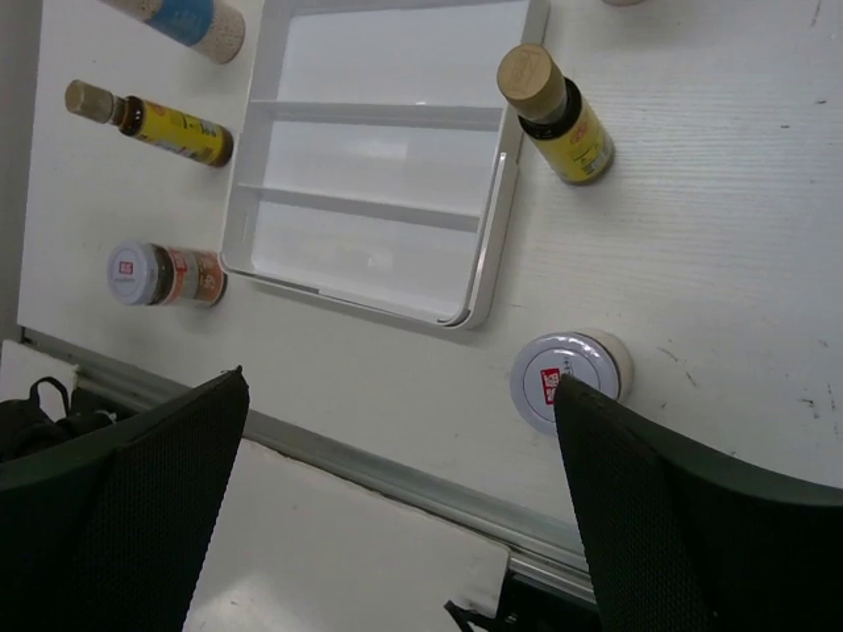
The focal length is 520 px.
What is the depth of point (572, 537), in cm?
39.2
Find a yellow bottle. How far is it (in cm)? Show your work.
Pixel: (557, 117)
Opposite edges: (526, 133), (581, 96)
Apparent size = √((581 - 526)² + (133 - 96)²) = 66 px
Actual size ≈ 3.5 cm
Depth = focal length × actual size / apparent size = 520 × 3.5 / 66 = 27.6 cm
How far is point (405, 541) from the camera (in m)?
0.45
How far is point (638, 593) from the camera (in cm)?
9.1
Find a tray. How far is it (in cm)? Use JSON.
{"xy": [376, 170], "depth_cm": 46.3}
